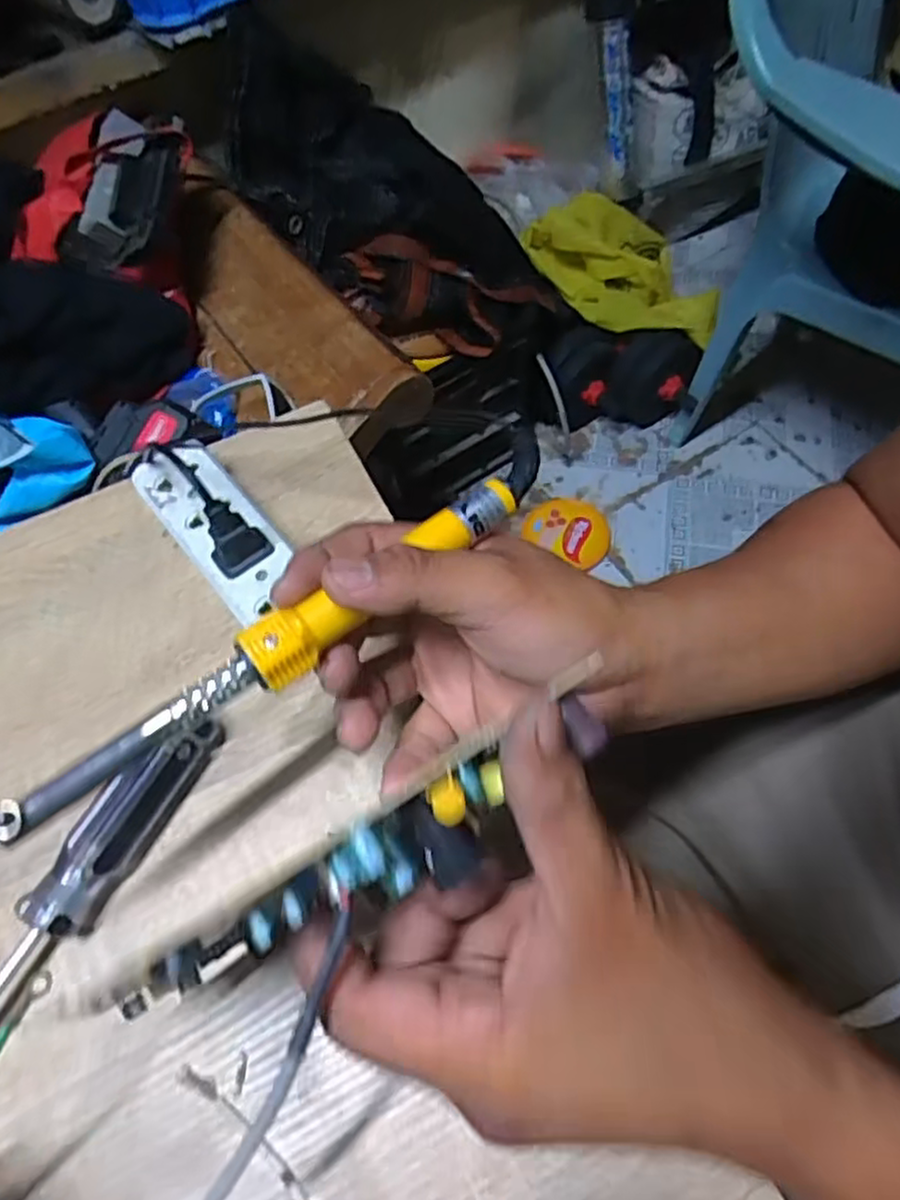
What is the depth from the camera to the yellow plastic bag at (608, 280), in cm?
130.4
